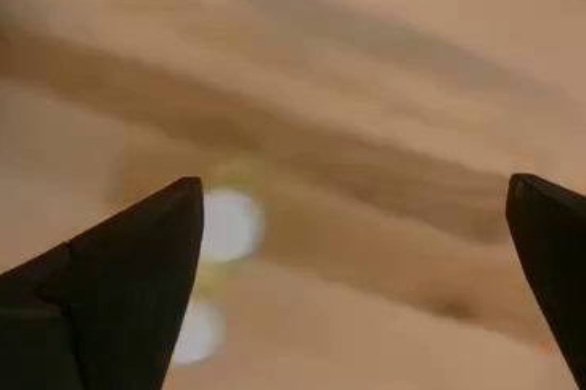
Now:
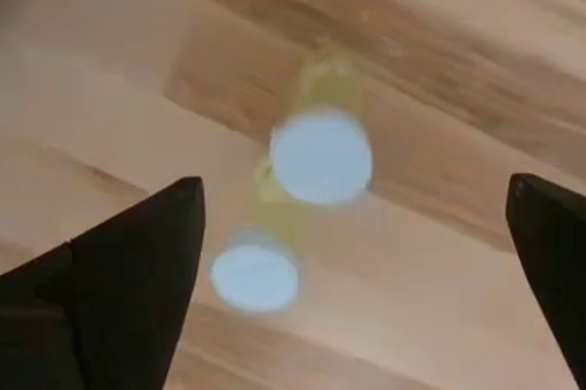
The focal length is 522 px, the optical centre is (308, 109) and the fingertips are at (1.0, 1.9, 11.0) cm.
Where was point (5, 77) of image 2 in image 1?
out of view
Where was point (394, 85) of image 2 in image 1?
[284, 174]
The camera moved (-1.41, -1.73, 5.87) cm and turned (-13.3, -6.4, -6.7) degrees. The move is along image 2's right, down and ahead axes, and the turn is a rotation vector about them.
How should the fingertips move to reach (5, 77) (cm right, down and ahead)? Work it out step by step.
Same point in image 1: out of view, so can't triangulate
Depth by eye ~ 20.6 cm
Right of the camera = (x - centre x) * depth / focal length = (5 - 308) * 20.6 / 522 = -12.0 cm
Down from the camera = (y - centre y) * depth / focal length = (77 - 109) * 20.6 / 522 = -1.3 cm
From the fingertips = (right, down, depth) - fingertips = (-12.0, -1.3, 20.6) - (1.0, 1.9, 11.0) = (-13.0, -3.2, 9.6) cm
If I closed now, would that point be between the fingertips? no
